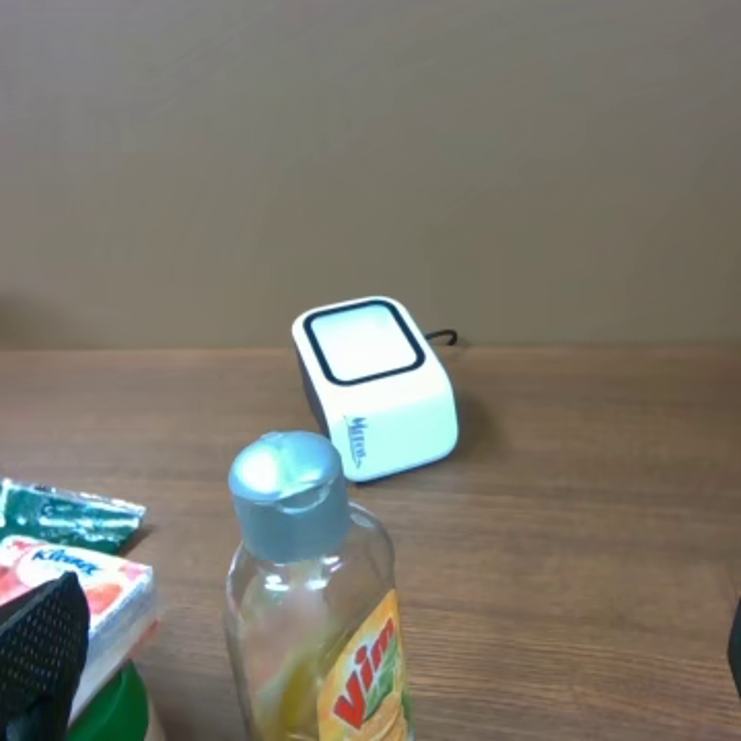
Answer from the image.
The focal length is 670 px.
how far do the fingers have to go forward to get to the green packet at (1, 507)
[A] 408 mm
[B] 290 mm
=> [B] 290 mm
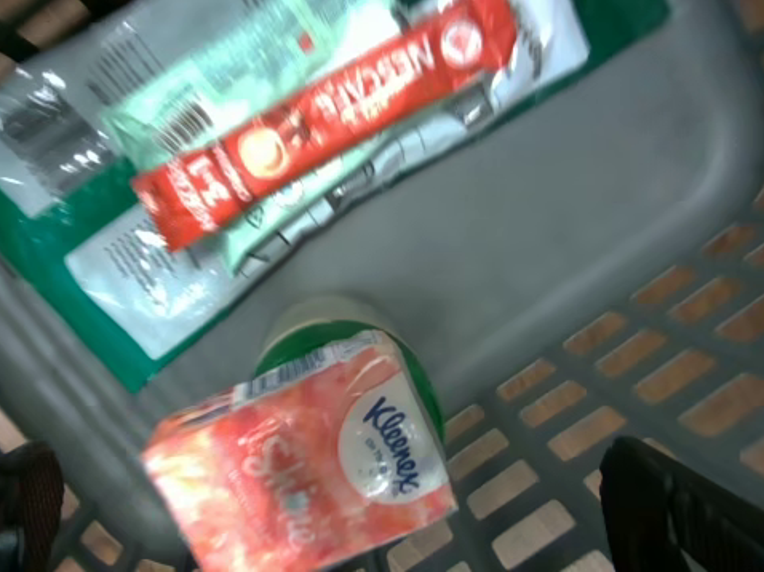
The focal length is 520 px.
how far do the fingers have to go forward to get to the red packet at (429, 63)
[A] 76 mm
[B] 43 mm
[C] 235 mm
[D] 134 mm
=> [D] 134 mm
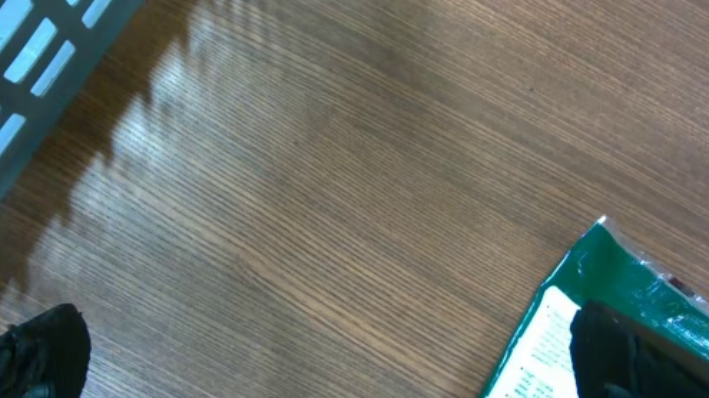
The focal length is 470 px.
how far do the fingers have to go forward to get to the green packet at (605, 272)
[A] 128 mm
[B] 225 mm
=> [A] 128 mm
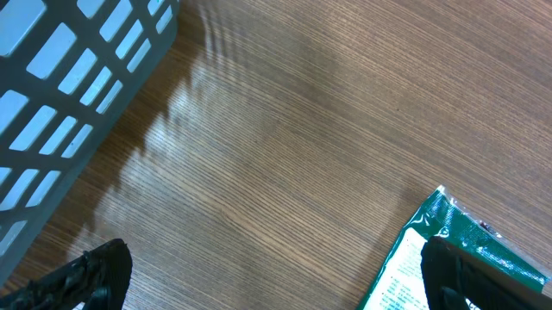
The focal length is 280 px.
how far do the fingers have to go forward to get to the green packet at (442, 219)
[A] 128 mm
[B] 268 mm
=> [A] 128 mm
